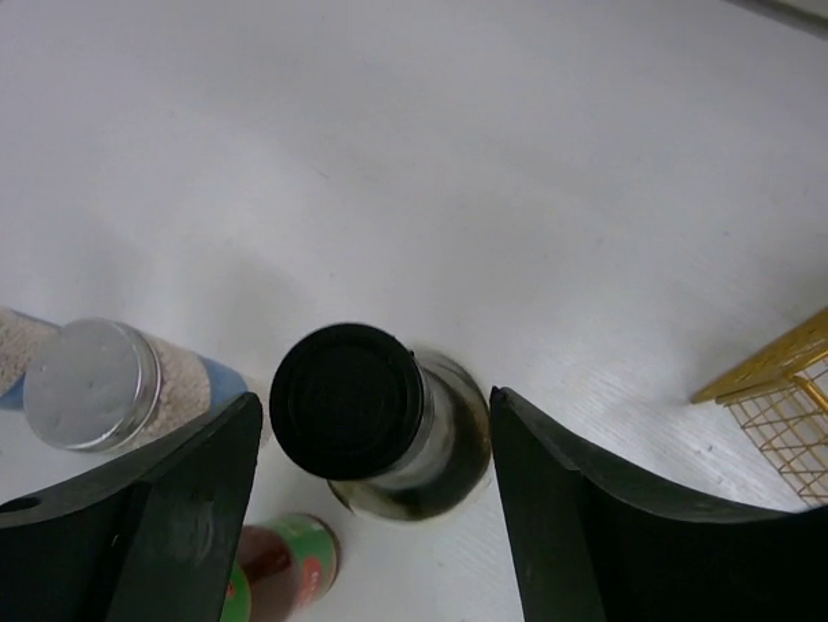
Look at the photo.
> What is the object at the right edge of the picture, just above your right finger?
A gold wire mesh basket or holder
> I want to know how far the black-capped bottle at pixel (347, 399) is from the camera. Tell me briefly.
It's about 0.101 m away.
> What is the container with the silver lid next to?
The silver-lidded container is next to the bottle with the black cap.
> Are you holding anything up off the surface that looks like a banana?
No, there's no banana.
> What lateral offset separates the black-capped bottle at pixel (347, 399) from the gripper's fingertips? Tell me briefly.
Just about 0.003 m left.
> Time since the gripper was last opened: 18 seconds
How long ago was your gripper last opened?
Your gripper was last opened 18 seconds ago.
